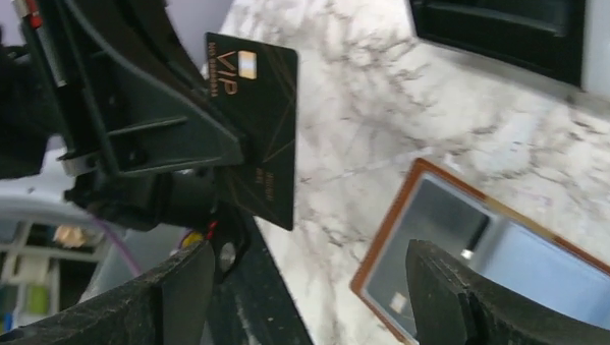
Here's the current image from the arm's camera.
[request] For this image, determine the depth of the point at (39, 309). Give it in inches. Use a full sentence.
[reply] The z-distance from the camera to the point at (39, 309) is 85.1 in.
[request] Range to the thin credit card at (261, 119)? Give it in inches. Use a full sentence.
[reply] From the lens, the thin credit card at (261, 119) is about 7.9 in away.
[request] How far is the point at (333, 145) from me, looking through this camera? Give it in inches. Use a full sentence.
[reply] The distance between the lens and the point at (333, 145) is 14.9 in.
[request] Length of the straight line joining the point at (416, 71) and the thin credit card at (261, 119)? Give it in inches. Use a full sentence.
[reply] The distance separating the point at (416, 71) and the thin credit card at (261, 119) is roughly 6.5 in.
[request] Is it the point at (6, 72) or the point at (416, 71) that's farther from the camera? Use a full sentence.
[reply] Comparing the point at (6, 72) with the point at (416, 71), the object at greater depth is the point at (416, 71).
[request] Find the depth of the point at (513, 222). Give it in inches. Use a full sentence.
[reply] From the viewpoint of this photo, the point at (513, 222) is 8.8 in away.
